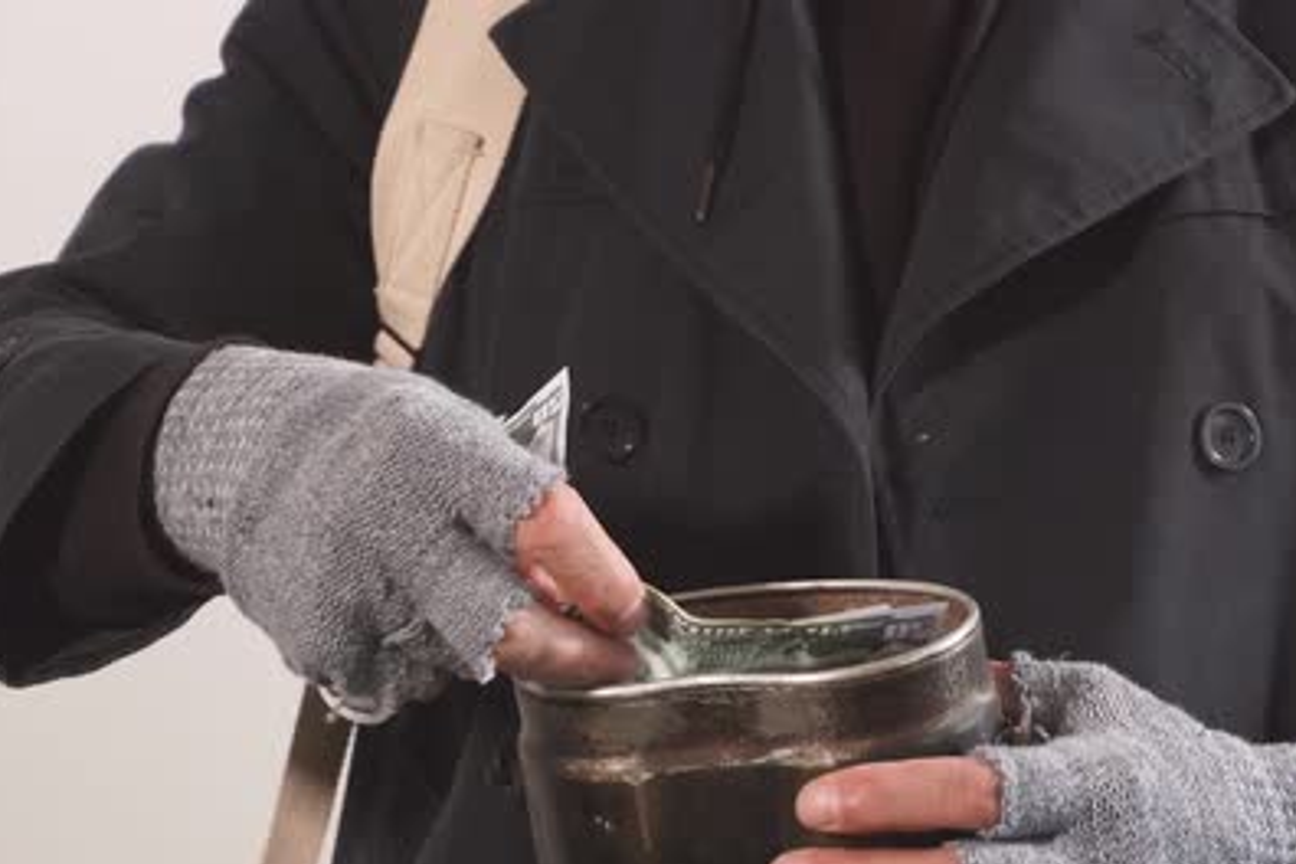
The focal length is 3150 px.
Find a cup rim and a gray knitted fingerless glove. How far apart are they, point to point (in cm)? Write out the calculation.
Cup rim: at (783, 675), depth ≈ 106.2 cm
Gray knitted fingerless glove: at (351, 518), depth ≈ 114.5 cm
Offset in the image plane ≈ 16.2 cm
Depth offset = 114.5 - 106.2 = 8.3 cm
Distance = √(offset in the image plane² + depth offset²) = √(16.2² + 8.3²) = 18.2 cm
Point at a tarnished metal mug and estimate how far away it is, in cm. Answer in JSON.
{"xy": [724, 819], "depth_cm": 108.2}
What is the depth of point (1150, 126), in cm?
131.6
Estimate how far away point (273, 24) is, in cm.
146.2
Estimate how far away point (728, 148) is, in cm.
134.4
